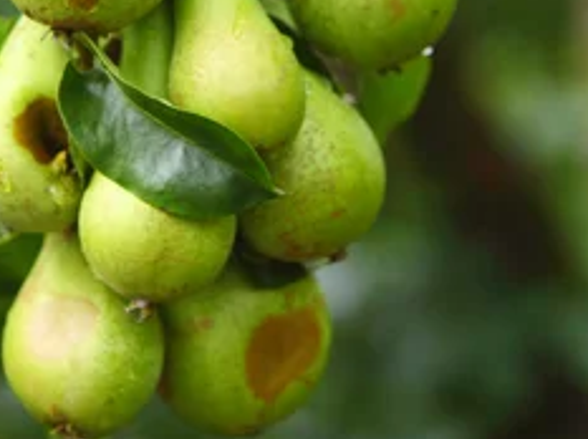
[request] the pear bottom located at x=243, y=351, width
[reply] approx. 5.7cm
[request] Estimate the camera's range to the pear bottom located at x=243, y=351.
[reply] approx. 77.4cm
